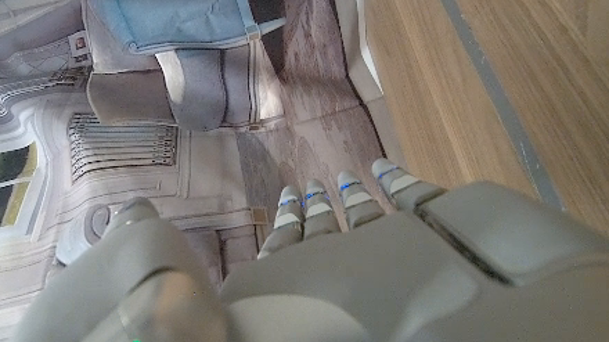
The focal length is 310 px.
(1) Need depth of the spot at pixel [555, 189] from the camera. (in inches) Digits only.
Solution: 8.8
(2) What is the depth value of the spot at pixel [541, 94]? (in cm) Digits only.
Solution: 21.7
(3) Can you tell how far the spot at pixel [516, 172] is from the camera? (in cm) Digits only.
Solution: 25.8
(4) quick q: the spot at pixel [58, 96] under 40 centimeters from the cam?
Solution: nope
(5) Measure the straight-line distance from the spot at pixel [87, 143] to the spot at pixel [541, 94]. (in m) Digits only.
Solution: 0.571
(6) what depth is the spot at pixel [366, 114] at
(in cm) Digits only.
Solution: 56.8
